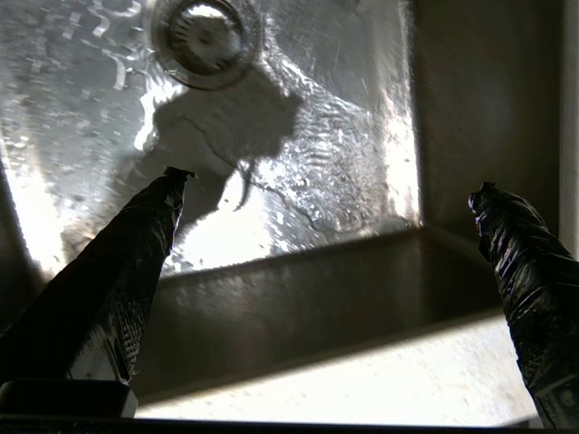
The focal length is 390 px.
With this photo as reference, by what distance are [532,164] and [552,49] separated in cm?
8.2

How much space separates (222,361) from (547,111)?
0.296m

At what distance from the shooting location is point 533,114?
0.958 feet

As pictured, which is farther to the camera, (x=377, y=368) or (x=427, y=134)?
(x=427, y=134)

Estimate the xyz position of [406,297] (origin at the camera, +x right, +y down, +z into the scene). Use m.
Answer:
(0.099, 0.068, 0.329)

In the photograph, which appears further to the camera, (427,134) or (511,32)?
(427,134)

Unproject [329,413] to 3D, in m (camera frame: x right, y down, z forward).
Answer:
(0.028, 0.137, 0.270)

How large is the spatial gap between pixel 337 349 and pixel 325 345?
0.010m

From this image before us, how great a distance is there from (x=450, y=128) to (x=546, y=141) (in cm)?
10.0

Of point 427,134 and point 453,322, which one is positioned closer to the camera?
point 453,322

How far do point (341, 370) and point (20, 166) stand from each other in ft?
1.176

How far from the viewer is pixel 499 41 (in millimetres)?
302

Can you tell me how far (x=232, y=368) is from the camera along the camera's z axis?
10.95 inches

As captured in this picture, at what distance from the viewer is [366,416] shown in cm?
28.0

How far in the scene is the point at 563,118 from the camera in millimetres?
274

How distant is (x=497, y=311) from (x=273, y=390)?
0.175 meters

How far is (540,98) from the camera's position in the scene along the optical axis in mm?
284

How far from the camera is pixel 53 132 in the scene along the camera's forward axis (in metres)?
0.386

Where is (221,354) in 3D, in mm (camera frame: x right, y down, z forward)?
(-51, 103, 294)

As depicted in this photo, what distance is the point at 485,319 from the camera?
0.945 ft

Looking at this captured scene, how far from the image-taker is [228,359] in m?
0.287
